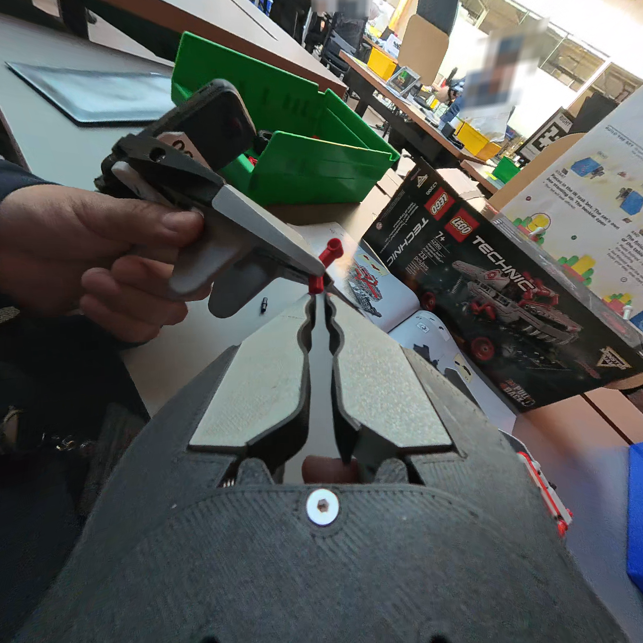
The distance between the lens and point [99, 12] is 42 centimeters.
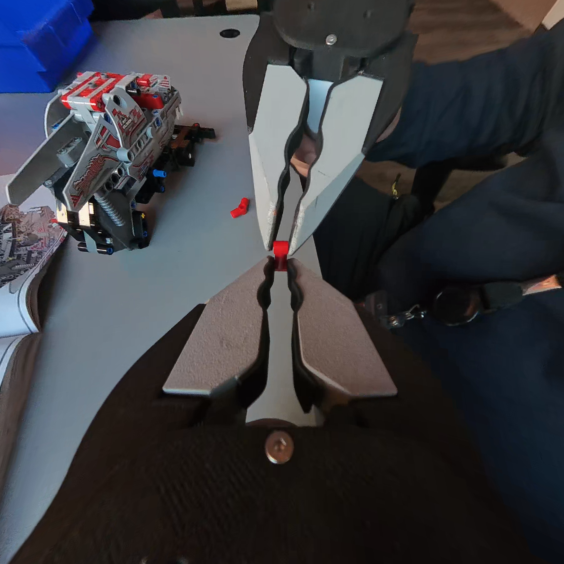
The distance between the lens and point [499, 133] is 24 centimeters.
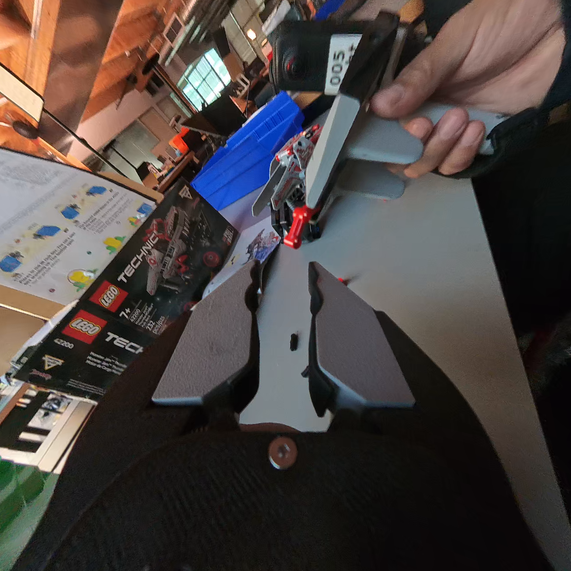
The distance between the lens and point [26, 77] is 420 centimeters.
